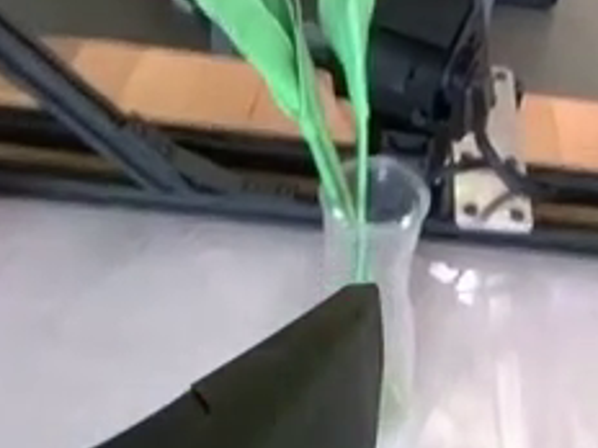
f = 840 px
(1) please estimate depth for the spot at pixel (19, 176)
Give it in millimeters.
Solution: 555
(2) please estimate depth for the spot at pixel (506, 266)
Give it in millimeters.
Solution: 521
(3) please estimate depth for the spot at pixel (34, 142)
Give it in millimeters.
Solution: 579
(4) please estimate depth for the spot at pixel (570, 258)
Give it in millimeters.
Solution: 525
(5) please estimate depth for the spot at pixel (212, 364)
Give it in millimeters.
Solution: 466
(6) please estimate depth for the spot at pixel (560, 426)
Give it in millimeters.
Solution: 433
